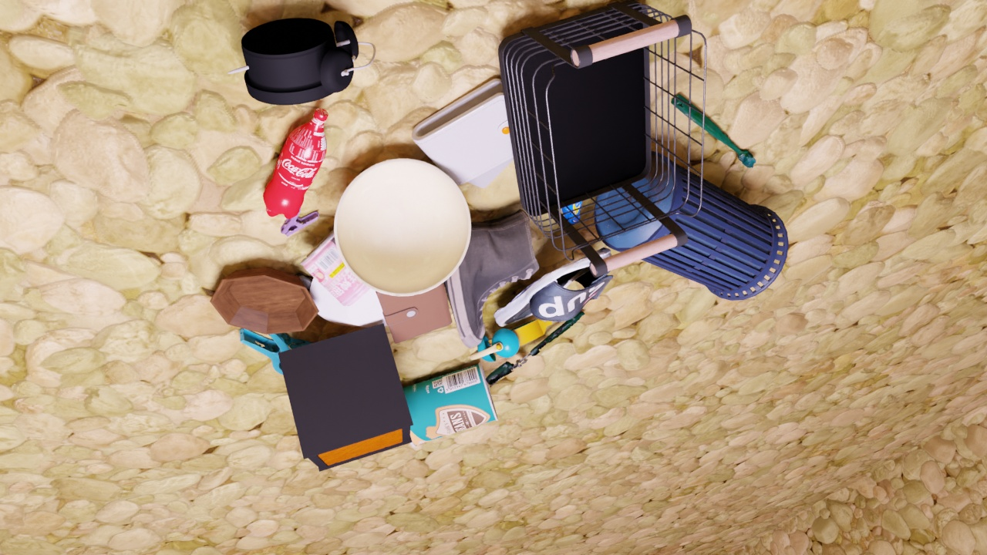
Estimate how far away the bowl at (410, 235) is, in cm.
80.5
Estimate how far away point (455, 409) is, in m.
1.114
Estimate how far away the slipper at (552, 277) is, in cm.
95.7
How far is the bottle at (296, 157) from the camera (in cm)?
74.0
